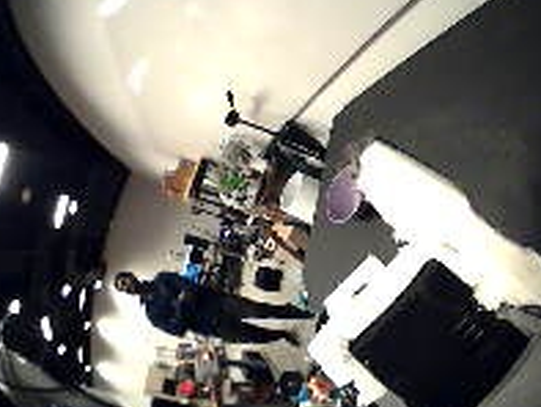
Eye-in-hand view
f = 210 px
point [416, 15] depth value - 40 cm
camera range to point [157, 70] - 108 cm
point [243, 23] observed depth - 66 cm
